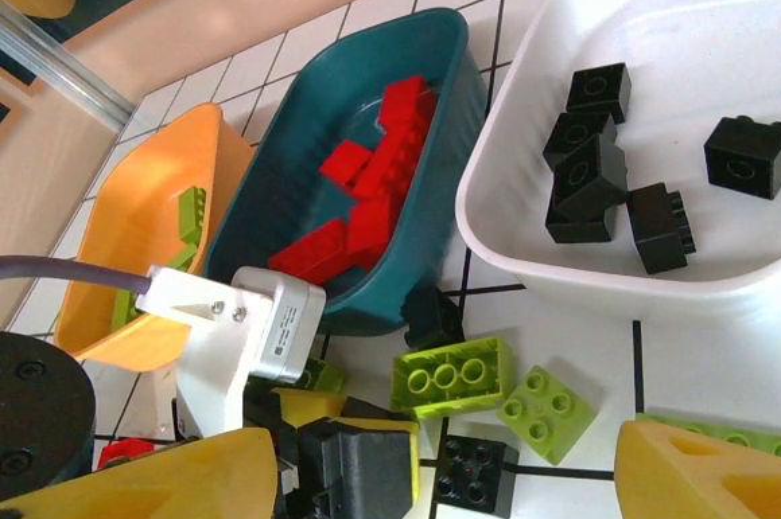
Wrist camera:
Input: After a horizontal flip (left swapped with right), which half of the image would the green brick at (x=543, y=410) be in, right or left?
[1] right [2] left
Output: 2
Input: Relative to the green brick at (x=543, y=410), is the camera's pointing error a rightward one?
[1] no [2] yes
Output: 1
